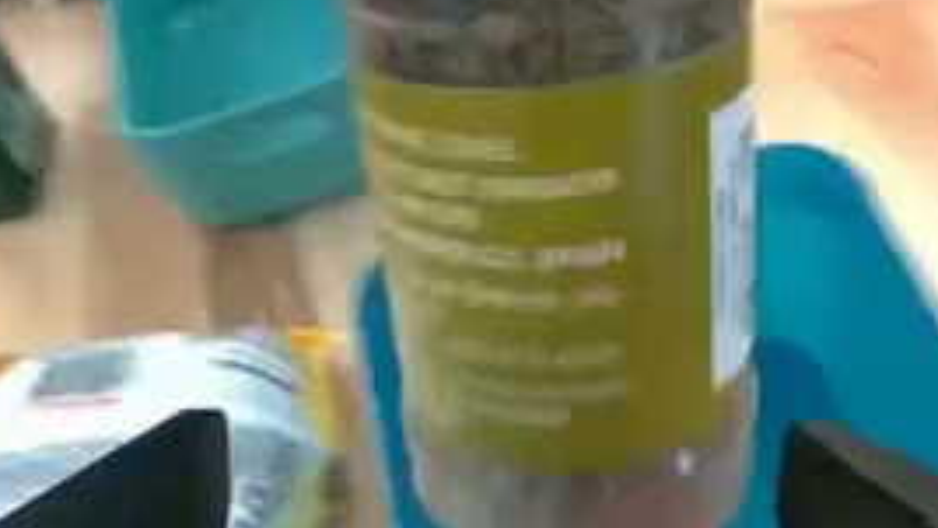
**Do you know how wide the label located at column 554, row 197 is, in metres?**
About 0.040 metres.

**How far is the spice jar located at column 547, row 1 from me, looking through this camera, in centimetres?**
About 10.5 centimetres.

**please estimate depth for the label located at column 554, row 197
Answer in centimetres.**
About 11.5 centimetres.

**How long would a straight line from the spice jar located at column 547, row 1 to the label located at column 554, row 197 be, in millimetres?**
About 20 millimetres.

